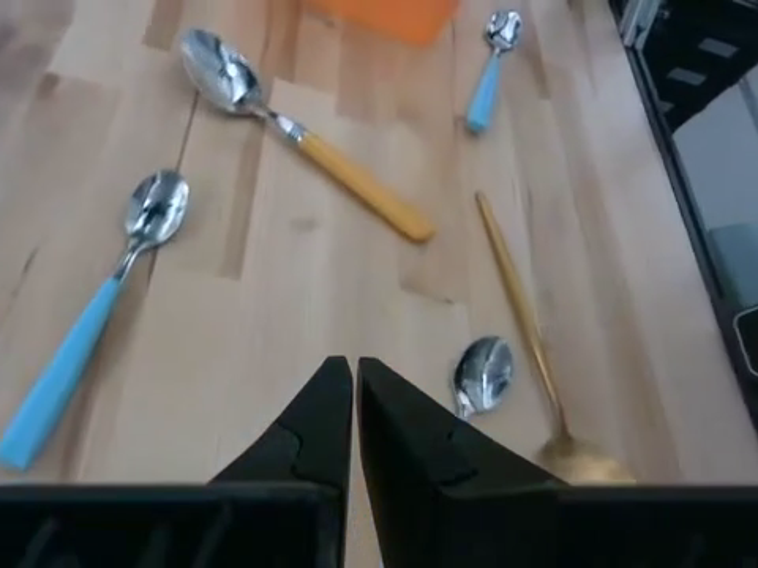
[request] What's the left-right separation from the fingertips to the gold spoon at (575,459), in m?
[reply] 0.120 m right, roughly.
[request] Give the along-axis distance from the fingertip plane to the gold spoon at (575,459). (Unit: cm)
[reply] 10.9 cm along the approach axis.
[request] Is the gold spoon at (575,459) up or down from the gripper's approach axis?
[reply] The gripper should go down.
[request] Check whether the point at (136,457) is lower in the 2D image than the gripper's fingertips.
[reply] Yes.
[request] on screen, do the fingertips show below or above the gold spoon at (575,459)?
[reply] In the picture, the fingertips are above the gold spoon at (575,459).
